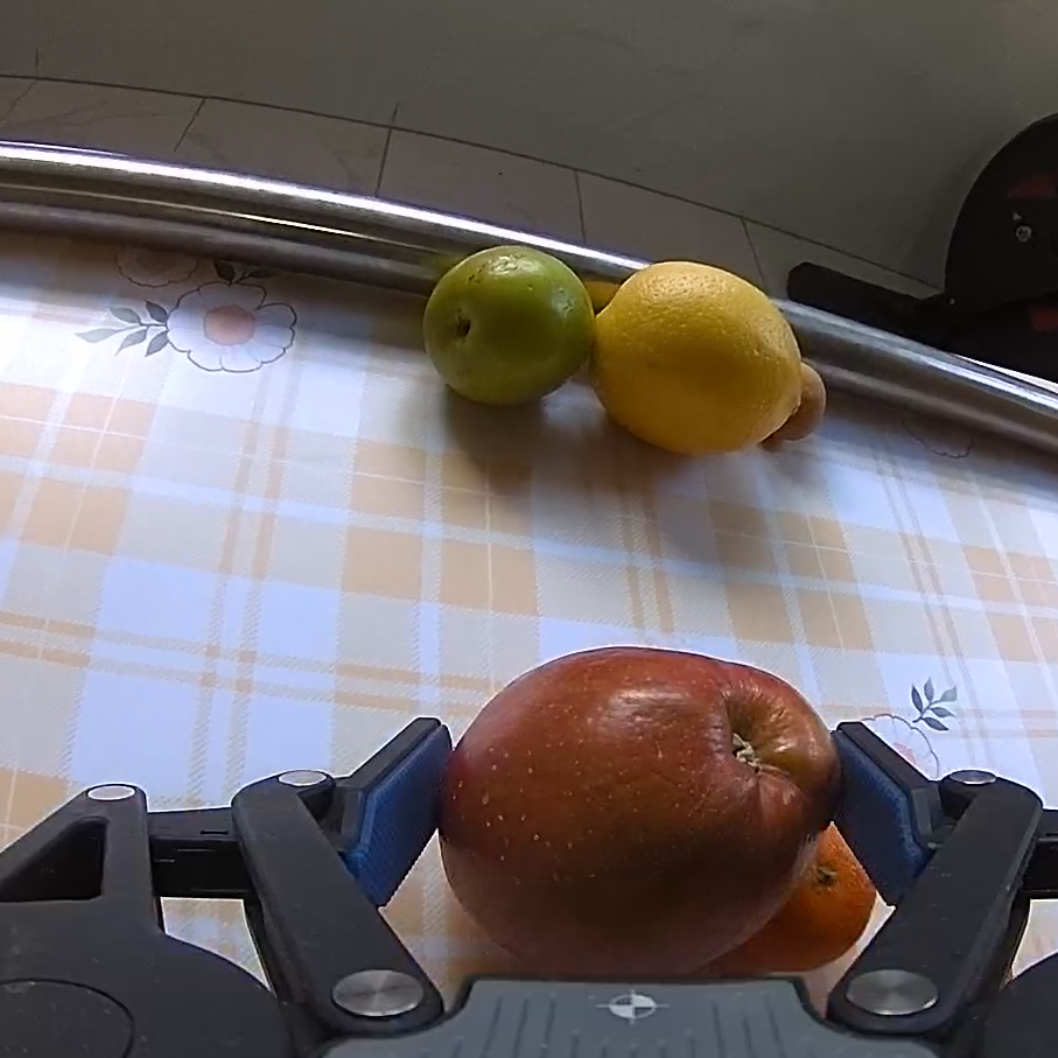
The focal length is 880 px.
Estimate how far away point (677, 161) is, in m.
1.313
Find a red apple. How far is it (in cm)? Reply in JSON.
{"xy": [640, 807], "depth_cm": 11.1}
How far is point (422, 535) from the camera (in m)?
0.218
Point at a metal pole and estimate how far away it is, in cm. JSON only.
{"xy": [69, 179], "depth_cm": 21.2}
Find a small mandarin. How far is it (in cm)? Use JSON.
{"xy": [814, 908], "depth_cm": 16.0}
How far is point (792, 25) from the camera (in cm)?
112.4
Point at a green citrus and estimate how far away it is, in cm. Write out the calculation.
Position in the image: (508, 324)
Opposite edges: (421, 325), (594, 325)
Apparent size = 594 − 421 = 173 px
Real size ≈ 4.8 cm
Distance = focal length × real size / apparent size = 880 × 4.8 / 173 = 24.4 cm
